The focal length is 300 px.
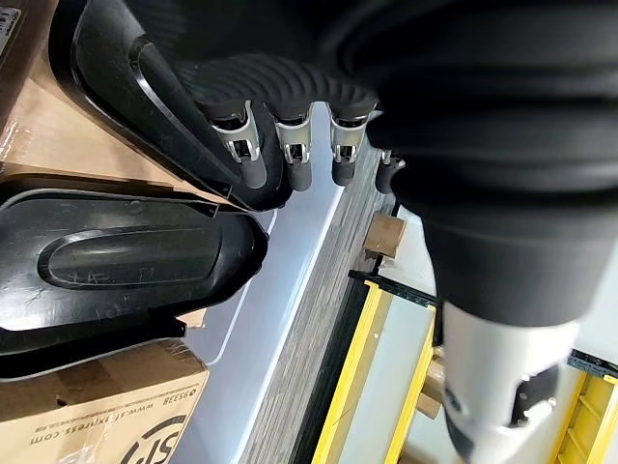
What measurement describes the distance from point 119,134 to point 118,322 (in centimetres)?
16.9

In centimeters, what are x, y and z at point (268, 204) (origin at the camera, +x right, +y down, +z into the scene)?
(-6.4, -6.1, 41.0)

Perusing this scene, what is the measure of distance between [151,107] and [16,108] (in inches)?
3.38

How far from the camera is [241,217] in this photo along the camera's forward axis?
373 millimetres

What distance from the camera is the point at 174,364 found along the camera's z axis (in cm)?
33.0

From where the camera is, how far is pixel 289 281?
0.42 m

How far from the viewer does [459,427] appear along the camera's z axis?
73 mm

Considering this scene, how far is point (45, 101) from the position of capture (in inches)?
7.75

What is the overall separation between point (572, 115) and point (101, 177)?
0.29 meters

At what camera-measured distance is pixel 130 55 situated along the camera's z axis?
225 millimetres

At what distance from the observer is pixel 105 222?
25.0cm

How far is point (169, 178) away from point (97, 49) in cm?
10.8

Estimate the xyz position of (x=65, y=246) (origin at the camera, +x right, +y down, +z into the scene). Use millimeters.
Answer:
(-193, -3, 233)

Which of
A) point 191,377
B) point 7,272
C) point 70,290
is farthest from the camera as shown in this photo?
point 191,377

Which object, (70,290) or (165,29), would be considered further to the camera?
(70,290)

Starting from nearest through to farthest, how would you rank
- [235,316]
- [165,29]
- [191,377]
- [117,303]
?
[165,29], [117,303], [191,377], [235,316]

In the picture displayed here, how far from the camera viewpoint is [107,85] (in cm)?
21.6

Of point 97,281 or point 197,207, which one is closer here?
point 97,281

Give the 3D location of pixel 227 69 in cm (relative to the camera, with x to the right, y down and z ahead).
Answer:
(-2.3, -4.6, 7.7)

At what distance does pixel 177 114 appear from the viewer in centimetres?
26.8

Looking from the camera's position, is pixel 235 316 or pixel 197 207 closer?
pixel 197 207

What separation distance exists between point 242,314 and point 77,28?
1.140 ft

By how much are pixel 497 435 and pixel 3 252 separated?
0.29 meters
